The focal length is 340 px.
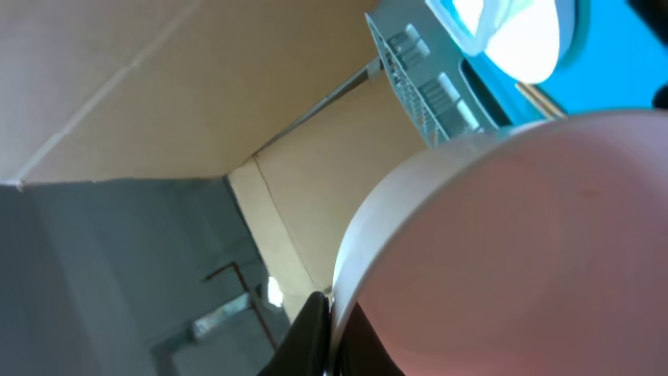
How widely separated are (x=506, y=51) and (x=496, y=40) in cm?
1.9

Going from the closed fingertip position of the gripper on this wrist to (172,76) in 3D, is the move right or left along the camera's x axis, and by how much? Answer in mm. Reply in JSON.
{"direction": "left", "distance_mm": 273}

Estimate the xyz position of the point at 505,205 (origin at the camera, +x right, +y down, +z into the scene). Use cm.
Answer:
(6.5, 0.7, 12.6)

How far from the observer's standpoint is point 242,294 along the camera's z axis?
2.267 meters

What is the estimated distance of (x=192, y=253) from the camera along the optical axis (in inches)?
88.74

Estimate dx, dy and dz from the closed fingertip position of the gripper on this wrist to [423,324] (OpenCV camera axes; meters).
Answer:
(0.036, 0.018, 0.036)

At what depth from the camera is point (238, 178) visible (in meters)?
1.081

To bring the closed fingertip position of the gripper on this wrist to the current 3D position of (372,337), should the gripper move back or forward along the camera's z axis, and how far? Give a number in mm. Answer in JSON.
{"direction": "back", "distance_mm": 28}

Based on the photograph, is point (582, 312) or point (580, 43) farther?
point (580, 43)

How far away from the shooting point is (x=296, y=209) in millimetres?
1043

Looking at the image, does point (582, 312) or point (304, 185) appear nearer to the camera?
point (582, 312)

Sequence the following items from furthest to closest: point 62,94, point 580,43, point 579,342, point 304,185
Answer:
1. point 304,185
2. point 62,94
3. point 580,43
4. point 579,342

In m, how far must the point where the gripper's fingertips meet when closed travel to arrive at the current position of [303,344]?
0.031

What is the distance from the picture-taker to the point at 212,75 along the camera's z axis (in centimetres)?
63.0

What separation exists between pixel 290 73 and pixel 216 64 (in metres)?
0.175

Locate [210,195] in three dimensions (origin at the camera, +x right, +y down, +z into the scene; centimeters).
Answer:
(-84.7, 6.5, 237.2)

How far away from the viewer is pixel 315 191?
103.0 centimetres

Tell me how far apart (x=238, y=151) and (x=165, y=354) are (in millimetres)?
1673

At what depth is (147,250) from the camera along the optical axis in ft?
6.946

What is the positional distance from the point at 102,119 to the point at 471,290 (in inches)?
26.00

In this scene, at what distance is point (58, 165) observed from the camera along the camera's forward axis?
63.5 centimetres

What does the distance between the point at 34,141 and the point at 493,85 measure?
71.8 cm

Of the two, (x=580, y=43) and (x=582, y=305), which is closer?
(x=582, y=305)

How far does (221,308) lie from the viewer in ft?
7.213

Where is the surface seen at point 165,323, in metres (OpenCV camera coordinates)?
(-1.010, 0.833, 2.050)

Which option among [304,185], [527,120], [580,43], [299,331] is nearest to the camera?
[299,331]

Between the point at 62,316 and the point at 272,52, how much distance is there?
198.2 centimetres
